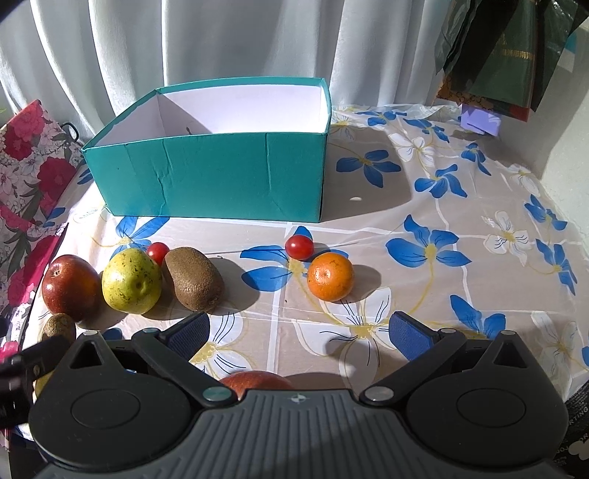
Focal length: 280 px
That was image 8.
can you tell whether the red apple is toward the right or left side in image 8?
Left

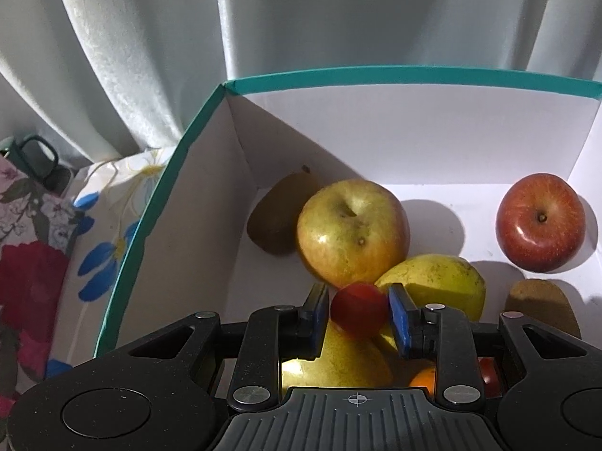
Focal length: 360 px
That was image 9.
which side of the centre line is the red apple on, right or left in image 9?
Right

